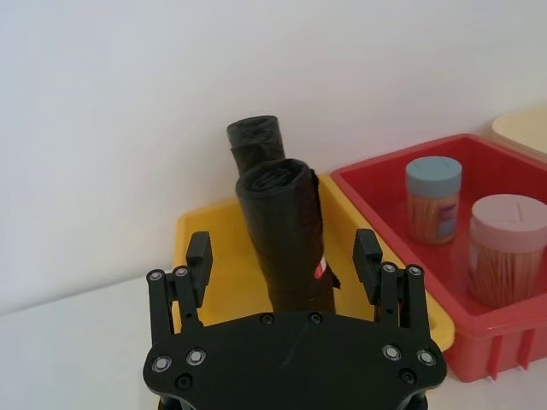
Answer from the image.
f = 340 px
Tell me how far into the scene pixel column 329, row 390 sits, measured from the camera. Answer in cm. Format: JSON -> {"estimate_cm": 9.6}
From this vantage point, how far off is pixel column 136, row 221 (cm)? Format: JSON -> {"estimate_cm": 36.9}
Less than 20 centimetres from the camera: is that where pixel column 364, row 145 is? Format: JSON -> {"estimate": false}
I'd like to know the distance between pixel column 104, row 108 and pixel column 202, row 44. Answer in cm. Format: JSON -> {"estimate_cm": 10.6}
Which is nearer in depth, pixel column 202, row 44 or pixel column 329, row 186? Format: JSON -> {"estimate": "pixel column 202, row 44"}
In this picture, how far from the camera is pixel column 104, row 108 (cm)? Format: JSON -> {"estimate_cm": 30.5}
